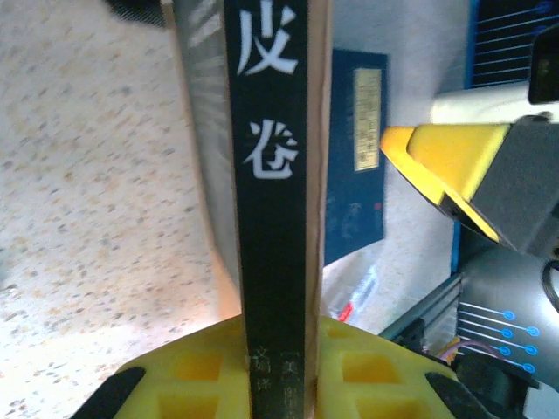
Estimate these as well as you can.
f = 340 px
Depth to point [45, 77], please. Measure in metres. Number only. 0.148
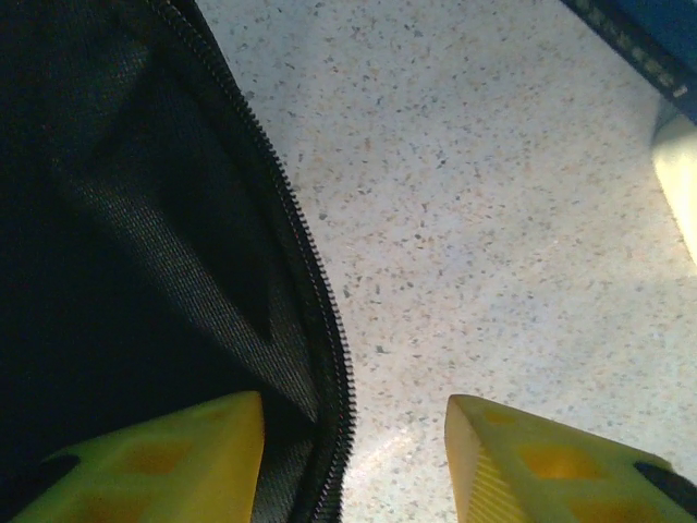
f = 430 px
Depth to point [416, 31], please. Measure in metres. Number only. 0.223
